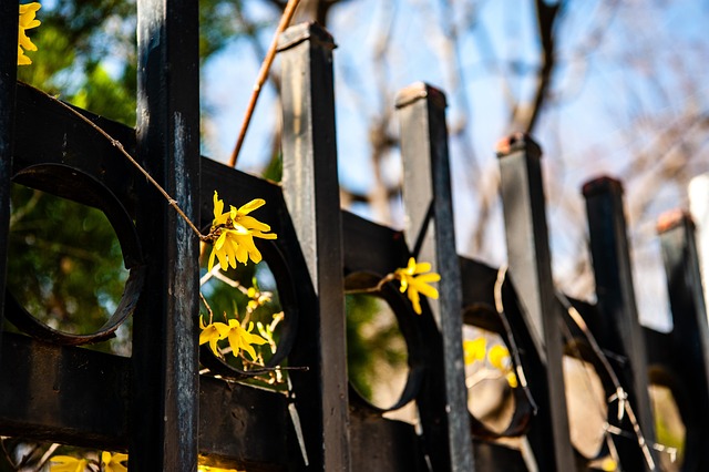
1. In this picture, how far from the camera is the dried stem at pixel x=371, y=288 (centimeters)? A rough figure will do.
Close to 98 cm.
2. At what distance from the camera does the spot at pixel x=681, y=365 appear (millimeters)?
Depth: 1243 mm.
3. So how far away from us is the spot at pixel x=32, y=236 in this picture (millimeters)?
The spot at pixel x=32, y=236 sits about 1212 mm away.
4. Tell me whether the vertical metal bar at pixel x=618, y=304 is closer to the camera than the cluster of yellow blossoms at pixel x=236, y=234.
no
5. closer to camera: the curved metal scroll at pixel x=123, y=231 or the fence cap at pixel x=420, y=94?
The curved metal scroll.
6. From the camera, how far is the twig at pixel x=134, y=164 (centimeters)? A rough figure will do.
It's about 81 cm away.
